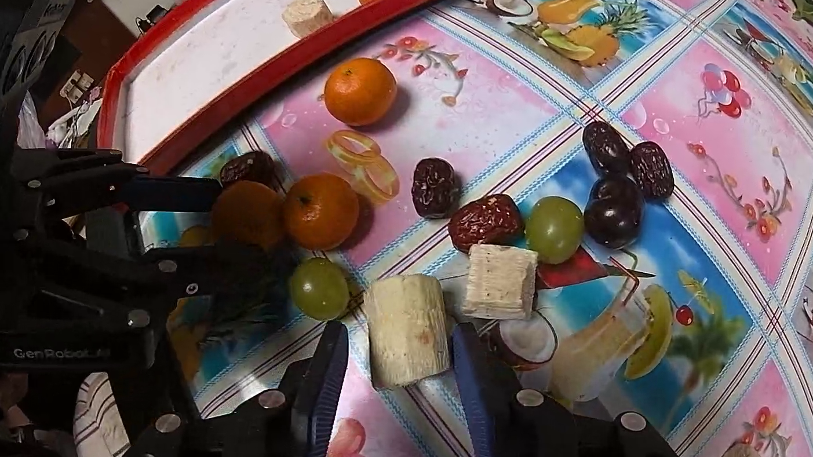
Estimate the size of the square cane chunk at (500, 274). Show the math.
Real size: about 2.6 cm
Opposite edges: (495, 320), (504, 246)
Apparent size = sqrt((504 - 495)^2 + (320 - 246)^2) = 75 px
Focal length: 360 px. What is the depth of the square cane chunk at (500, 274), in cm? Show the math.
Distance = focal length * real size / apparent size = 360 * 2.6 / 75 = 12.5 cm
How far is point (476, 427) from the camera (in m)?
0.077
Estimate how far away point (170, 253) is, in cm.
11.0
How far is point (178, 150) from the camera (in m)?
0.191
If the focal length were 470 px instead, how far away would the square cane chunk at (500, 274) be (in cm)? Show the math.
Distance = focal length * real size / apparent size = 470 * 2.6 / 75 = 16.3 cm
